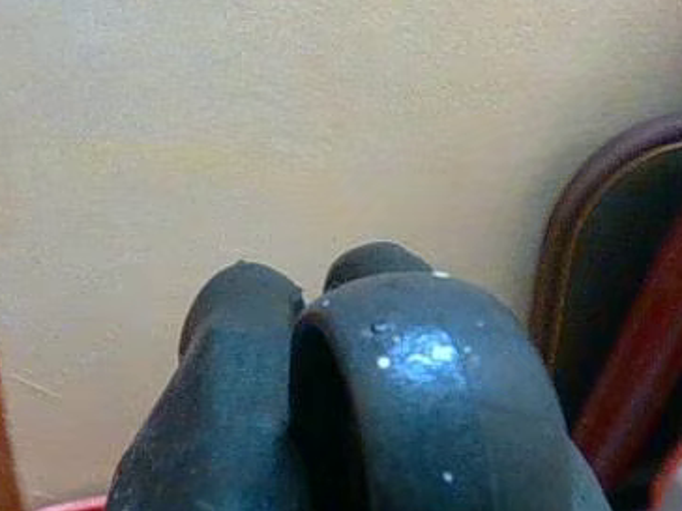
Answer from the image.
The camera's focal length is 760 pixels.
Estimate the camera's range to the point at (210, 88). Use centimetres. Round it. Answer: 45 centimetres
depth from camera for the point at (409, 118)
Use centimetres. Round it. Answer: 49 centimetres
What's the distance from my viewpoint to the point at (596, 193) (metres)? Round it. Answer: 0.51 metres
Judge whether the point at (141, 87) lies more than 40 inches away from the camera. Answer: No
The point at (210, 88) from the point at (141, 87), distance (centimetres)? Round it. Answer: 4 centimetres
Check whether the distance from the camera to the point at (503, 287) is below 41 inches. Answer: Yes
